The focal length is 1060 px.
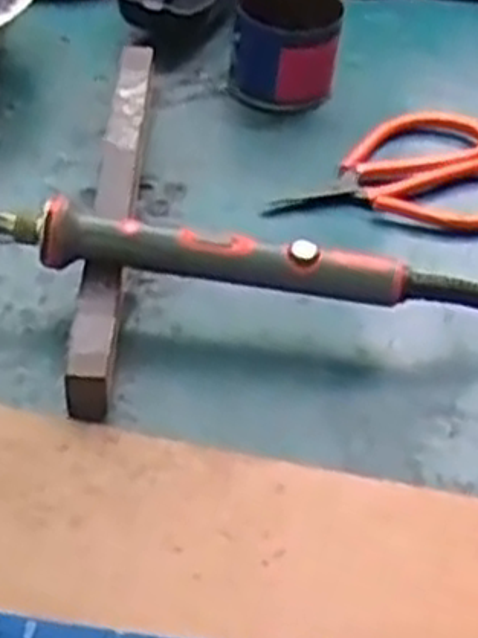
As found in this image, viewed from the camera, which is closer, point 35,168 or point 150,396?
point 150,396

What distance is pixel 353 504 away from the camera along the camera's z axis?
36.0cm

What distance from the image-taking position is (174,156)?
19.34 inches

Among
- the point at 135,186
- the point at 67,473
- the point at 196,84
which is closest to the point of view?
the point at 67,473

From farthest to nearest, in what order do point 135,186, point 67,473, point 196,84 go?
point 196,84
point 135,186
point 67,473

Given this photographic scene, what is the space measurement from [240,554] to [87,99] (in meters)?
0.258

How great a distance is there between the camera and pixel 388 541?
35.3cm

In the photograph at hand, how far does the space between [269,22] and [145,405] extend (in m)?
0.204

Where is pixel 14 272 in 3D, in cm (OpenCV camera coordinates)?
(-9.2, -1.9, 42.9)

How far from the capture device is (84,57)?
1.812 feet

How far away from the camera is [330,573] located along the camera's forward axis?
13.42 inches

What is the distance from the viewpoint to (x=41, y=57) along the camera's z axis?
21.46 inches

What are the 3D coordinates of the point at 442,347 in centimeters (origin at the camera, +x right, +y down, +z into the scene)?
(8.0, 1.1, 42.3)

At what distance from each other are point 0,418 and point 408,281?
158 millimetres

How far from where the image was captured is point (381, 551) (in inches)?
13.77

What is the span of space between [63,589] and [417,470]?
0.131m

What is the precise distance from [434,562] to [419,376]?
0.089 meters

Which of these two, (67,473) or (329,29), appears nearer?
(67,473)

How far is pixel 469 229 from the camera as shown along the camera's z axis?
464 millimetres

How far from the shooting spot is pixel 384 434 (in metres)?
0.384

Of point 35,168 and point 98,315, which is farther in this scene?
point 35,168

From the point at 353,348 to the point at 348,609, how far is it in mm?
120

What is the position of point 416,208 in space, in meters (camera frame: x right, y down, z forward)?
(0.077, -0.048, 0.469)
